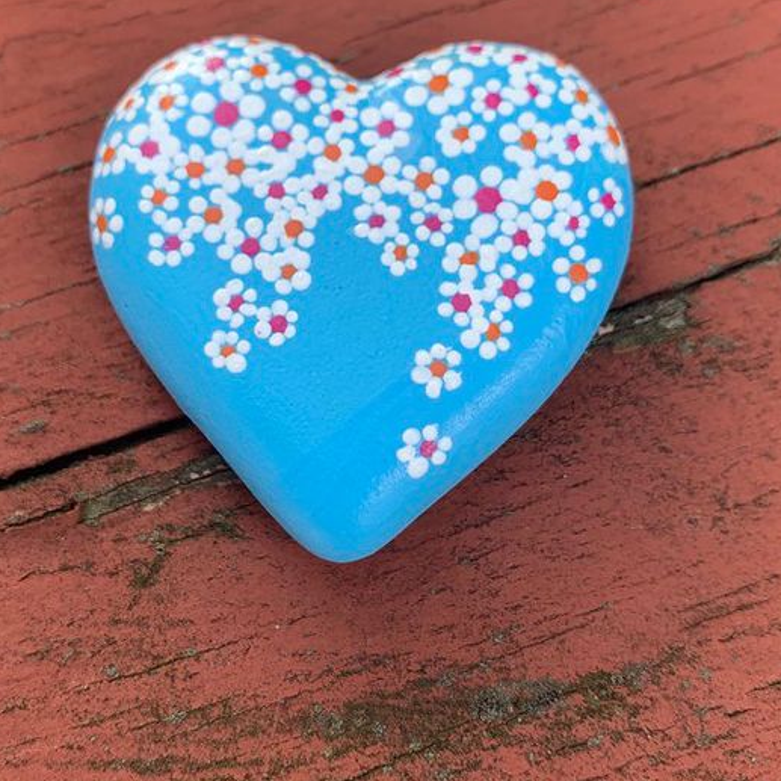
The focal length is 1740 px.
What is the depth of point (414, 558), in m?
0.236
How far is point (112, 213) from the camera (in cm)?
22.6
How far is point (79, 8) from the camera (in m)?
0.246
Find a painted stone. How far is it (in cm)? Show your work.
Pixel: (361, 263)
Opposite edges: (103, 281), (629, 240)
Size in the image = sqrt((629 - 103)^2 + (281 - 240)^2) = 528 px
Actual size: about 6.8 cm
Distance = focal length * actual size / size in the image = 1740 * 6.8 / 528 = 22.4 cm
